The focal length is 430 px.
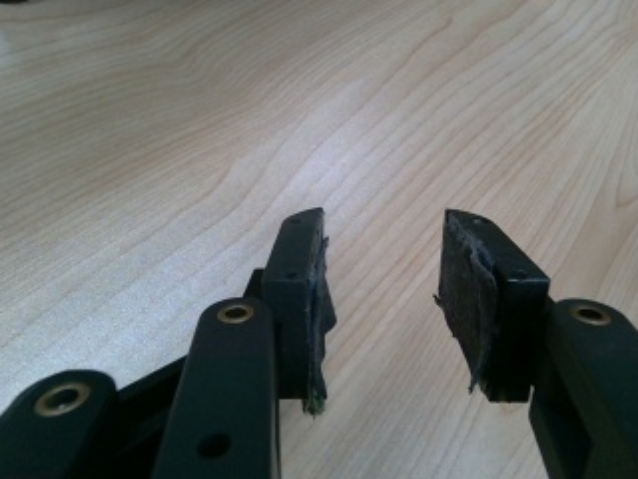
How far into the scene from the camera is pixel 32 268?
0.128m

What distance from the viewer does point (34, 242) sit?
0.131m

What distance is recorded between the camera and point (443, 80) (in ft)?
0.680

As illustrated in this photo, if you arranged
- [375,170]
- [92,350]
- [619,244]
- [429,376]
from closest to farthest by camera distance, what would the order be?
[92,350] → [429,376] → [375,170] → [619,244]

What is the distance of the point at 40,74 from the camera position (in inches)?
6.02

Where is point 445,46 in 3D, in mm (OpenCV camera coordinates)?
(65, -99, 218)

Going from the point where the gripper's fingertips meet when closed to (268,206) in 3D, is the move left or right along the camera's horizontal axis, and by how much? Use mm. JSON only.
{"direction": "left", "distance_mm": 34}

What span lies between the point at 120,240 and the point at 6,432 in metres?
0.091

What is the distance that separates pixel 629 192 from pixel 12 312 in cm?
26.4

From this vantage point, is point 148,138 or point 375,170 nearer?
point 148,138

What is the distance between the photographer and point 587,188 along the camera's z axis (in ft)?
0.674

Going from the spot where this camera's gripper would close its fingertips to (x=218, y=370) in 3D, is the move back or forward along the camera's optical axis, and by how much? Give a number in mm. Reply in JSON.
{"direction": "back", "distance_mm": 50}

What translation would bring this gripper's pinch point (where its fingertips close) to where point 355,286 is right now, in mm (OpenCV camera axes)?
(-2, 15, 42)

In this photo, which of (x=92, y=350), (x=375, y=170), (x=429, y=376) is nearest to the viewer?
(x=92, y=350)

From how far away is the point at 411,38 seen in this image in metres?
0.213

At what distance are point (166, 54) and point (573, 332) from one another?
168 millimetres

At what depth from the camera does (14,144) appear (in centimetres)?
14.1

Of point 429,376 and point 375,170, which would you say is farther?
point 375,170

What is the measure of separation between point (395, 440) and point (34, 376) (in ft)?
0.344

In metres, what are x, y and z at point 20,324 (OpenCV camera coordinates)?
(-0.081, 0.023, 0.122)

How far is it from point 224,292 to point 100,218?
45mm

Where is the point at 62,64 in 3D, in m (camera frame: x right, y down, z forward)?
(-0.090, -0.062, 0.157)

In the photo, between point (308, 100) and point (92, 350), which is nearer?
point (92, 350)

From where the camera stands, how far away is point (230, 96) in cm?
17.0

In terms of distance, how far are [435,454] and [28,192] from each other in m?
0.151

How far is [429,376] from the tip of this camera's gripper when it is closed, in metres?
0.062

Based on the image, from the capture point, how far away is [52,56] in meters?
0.157
